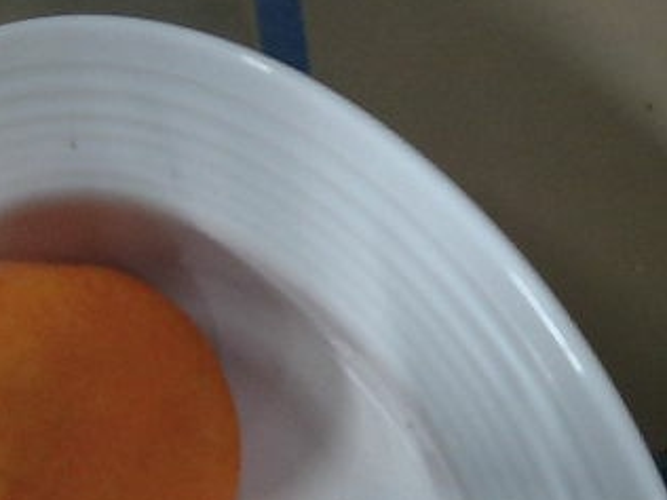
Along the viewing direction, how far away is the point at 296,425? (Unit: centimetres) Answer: 18.4 cm.
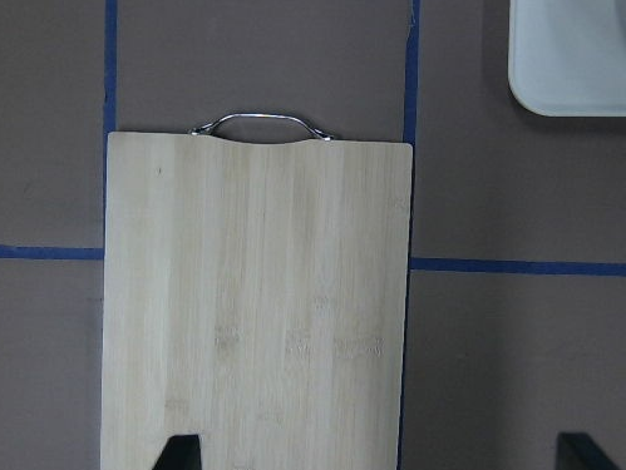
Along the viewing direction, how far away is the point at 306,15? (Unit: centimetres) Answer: 45.7 cm.
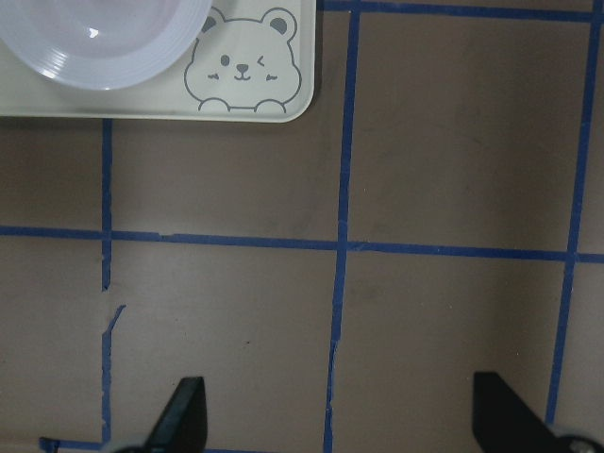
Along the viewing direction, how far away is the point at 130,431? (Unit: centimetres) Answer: 47.3 cm.
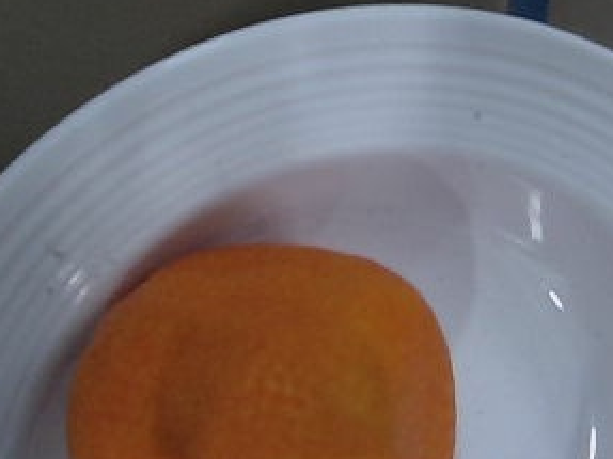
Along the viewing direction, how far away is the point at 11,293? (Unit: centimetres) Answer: 21.3 cm.
